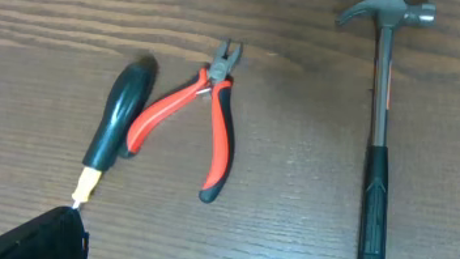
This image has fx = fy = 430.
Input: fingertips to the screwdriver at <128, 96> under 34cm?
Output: yes
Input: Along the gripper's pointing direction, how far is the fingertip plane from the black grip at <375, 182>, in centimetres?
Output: roughly 14.5cm
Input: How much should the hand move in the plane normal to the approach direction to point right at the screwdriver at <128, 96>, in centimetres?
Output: left by 11.1cm and down by 6.1cm
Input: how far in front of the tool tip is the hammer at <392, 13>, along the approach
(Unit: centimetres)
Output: roughly 21.1cm
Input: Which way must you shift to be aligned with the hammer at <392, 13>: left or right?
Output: right
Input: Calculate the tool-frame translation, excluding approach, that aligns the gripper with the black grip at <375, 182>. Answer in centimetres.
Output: right by 5.3cm and down by 10.3cm
